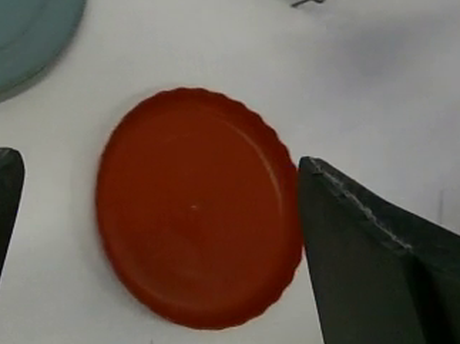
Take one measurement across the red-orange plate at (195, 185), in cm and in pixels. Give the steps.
Real size ≈ 17.3 cm
Opposite edges: (187, 88), (207, 327)
Size in pixels = √((207 − 187)² + (327 − 88)²) = 240 px
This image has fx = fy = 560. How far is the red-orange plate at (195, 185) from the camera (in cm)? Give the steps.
Depth = focal length × real size / size in pixels = 560 × 17.3 / 240 = 40.4 cm
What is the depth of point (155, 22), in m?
0.458
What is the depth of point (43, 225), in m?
0.362
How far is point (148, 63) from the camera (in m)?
0.441
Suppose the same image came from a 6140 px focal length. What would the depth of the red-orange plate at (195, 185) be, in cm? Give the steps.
Depth = focal length × real size / size in pixels = 6140 × 17.3 / 240 = 442.6 cm
